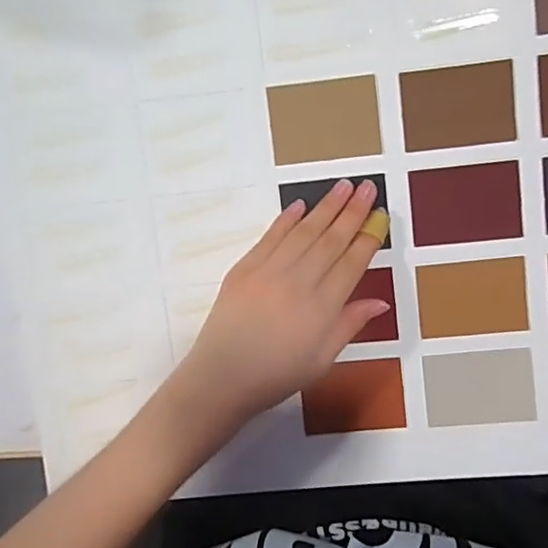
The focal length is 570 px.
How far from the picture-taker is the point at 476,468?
365 mm

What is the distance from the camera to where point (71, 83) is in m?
0.367

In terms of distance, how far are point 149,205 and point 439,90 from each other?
0.197m

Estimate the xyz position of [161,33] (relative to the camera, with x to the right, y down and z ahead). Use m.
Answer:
(-0.066, -0.147, 0.351)

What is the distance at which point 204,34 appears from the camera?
1.146 feet

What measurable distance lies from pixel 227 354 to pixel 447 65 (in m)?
0.216

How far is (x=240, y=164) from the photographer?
361 millimetres

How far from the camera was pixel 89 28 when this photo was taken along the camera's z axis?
14.01 inches

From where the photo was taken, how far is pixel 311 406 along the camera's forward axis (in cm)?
37.6

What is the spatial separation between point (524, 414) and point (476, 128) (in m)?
0.185

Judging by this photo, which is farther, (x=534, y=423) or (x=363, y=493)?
(x=363, y=493)

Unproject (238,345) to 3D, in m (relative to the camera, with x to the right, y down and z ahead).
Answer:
(-0.018, 0.039, 0.316)

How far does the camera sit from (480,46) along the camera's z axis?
1.075 feet

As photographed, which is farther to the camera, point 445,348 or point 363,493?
point 363,493

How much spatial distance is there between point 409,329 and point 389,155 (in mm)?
112

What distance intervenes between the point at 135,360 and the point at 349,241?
6.54 inches

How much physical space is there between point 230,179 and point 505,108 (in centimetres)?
17.5

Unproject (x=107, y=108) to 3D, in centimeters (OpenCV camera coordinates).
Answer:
(-10.3, -10.4, 36.7)

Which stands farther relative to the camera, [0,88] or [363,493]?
[363,493]

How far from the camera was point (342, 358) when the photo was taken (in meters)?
0.365

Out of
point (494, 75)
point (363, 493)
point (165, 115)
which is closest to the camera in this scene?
point (494, 75)

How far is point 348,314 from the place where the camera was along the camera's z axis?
342 millimetres

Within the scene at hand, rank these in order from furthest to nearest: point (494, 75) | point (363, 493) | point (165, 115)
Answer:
point (363, 493) → point (165, 115) → point (494, 75)
